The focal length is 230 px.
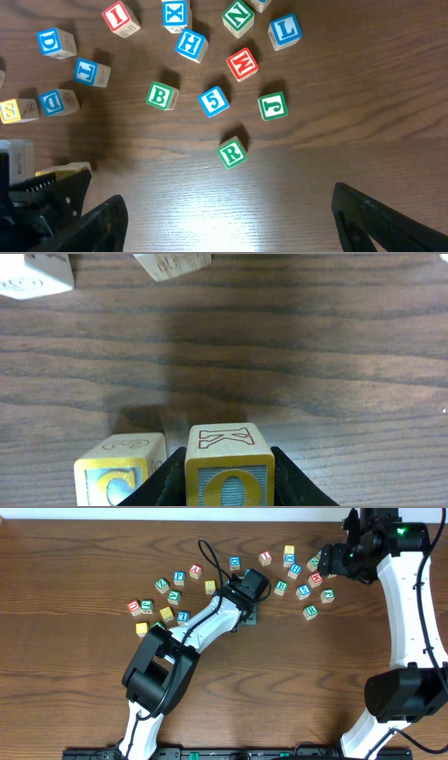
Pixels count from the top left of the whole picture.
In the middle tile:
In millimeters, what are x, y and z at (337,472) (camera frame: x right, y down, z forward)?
(61, 51, 124)

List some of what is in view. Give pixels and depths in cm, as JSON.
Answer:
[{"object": "counter", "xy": [294, 345], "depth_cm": 11.8}]

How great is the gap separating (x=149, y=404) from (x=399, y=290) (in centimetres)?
14.3

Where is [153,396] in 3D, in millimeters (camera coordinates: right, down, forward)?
(-37, 8, 118)

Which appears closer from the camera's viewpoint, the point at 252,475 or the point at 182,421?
the point at 252,475

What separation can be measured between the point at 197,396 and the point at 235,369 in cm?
2.4

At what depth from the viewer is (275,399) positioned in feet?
0.393

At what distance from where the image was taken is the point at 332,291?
0.116 meters

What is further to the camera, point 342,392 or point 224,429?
point 342,392

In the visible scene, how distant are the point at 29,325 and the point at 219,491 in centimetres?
12.3

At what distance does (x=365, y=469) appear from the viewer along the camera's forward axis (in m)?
0.124

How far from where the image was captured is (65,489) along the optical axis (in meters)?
0.121

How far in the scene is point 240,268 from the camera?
0.373 feet

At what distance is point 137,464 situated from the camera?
0.090 meters

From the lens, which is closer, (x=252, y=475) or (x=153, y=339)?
(x=252, y=475)

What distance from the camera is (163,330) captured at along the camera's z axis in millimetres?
115

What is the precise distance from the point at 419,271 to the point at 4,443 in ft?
0.768

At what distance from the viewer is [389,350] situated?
11.9 centimetres
